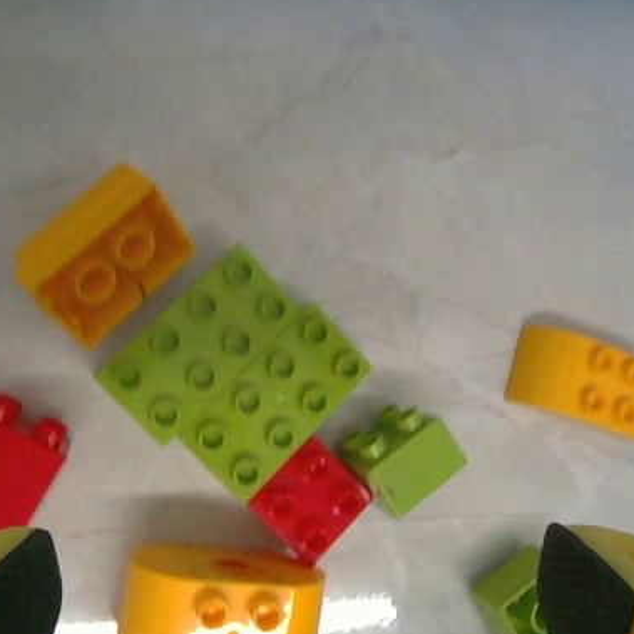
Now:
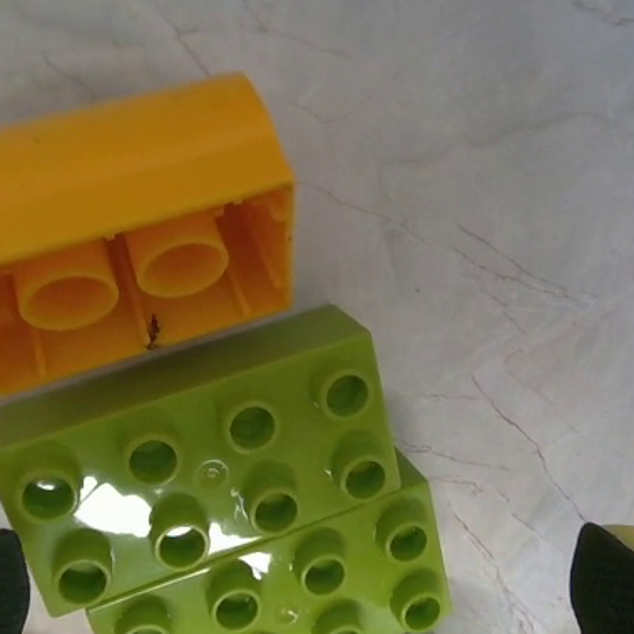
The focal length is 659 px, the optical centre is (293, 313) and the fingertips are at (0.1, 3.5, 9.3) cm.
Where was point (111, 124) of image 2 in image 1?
[76, 200]
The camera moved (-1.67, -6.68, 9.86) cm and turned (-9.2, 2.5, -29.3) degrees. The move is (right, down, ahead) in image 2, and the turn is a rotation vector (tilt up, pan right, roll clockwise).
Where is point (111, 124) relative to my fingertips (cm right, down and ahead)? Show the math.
Same point in image 1: (76, 200)
Lens distortion: small
With the camera's turn undone = (76, 200) rotated by (9.2, -2.5, 29.3) degrees = (149, -19)
Disparity in y = -19 − 124 = -143 px
Pixels from centre = -19 − 313 = -332 px
Depth = (focal length × move down − pixels from centre × move ahead) ÷ disparity = (659 × (-6.68) − (-332) × 9.86) ÷ (-143) = (-4402.12 − (-3273.52)) ÷ (-143) = -1128.6 ÷ (-143) = 7.9 cm
Right of the camera = (x − centre x) × depth ÷ focal length = (111 − 293) × 7.9 ÷ 659 = -2.2 cm
Down from the camera = (y − centre y) × depth ÷ focal length = (124 − 313) × 7.9 ÷ 659 = -2.3 cm
From the fingertips = (right, down, depth) − fingertips = (-2.2, -2.3, 7.9) − (0.1, 3.5, 9.3) = (-2.3, -5.8, -1.4) cm
If I closed now, would that point be between the fingertips? no
